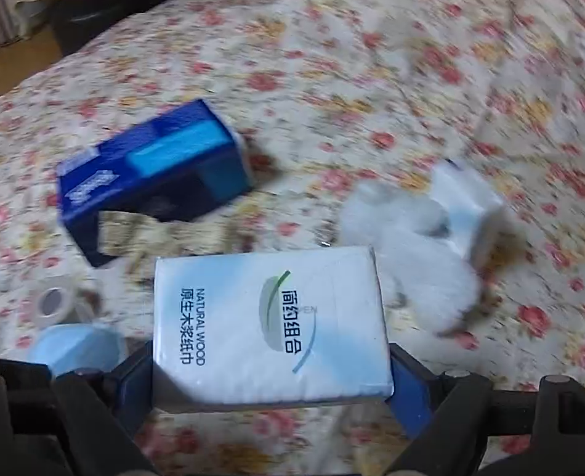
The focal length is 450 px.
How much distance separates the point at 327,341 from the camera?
119 millimetres

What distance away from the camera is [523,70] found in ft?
1.452

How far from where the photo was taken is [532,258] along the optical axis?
1.009ft

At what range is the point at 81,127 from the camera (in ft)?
1.584

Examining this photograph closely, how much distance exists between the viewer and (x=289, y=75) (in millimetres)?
516

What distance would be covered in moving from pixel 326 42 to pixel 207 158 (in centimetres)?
28.6

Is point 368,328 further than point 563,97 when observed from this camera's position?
No

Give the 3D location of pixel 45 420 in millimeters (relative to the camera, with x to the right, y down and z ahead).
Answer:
(-48, 36, 76)

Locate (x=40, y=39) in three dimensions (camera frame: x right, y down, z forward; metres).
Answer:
(-1.246, -0.992, 1.894)

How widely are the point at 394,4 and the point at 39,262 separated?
1.623 feet

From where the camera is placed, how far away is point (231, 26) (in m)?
0.598

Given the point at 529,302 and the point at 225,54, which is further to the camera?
the point at 225,54

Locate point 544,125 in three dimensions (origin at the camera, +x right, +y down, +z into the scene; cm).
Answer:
(27.9, -12.3, 44.4)

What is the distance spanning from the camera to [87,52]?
0.658 meters

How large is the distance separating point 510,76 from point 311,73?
231 mm

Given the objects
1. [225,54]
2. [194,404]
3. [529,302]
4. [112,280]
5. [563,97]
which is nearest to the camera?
[194,404]

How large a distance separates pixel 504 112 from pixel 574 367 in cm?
31.1

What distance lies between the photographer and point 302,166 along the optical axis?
39.7cm

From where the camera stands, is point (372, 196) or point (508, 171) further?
point (508, 171)

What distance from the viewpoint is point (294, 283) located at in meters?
0.126

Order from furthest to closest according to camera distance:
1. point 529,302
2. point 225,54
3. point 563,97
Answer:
1. point 225,54
2. point 563,97
3. point 529,302

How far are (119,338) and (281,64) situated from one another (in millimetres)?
396

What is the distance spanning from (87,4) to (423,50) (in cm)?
119.8
